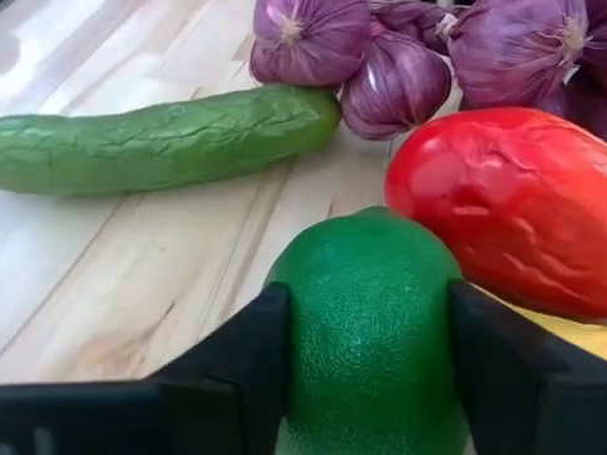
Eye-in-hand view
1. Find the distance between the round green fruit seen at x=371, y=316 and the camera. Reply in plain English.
I'd say 9.2 centimeters.
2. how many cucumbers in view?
one
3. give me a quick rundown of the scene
Produce is laid out on a light wood-grain surface: a cucumber at left, a bunch of purple onions at the top and a shiny red item at right. A rounded green item sits between the dark gripper fingers at the bottom, with a bit of something yellow showing beside it.
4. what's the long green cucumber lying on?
a light wooden surface
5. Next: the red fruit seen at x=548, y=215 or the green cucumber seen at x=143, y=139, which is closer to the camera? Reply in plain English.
Going with the red fruit.
